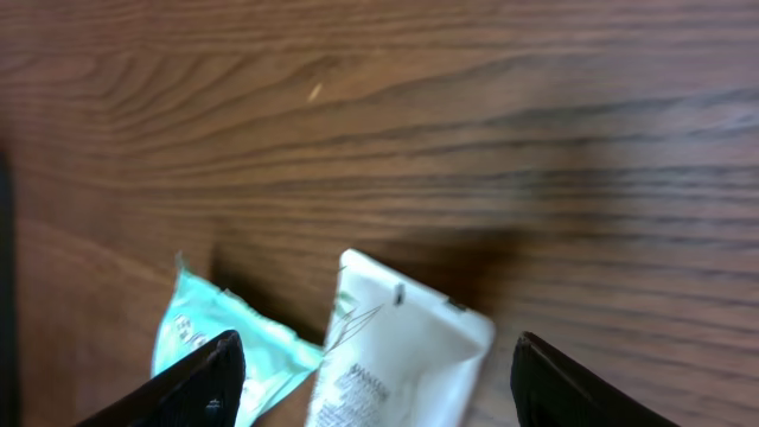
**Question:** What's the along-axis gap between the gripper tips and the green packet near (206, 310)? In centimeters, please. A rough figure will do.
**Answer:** 7 centimeters

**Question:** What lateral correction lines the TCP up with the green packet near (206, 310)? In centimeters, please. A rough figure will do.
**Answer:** 8 centimeters to the left

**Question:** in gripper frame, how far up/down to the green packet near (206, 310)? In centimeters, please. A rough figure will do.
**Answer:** 4 centimeters down

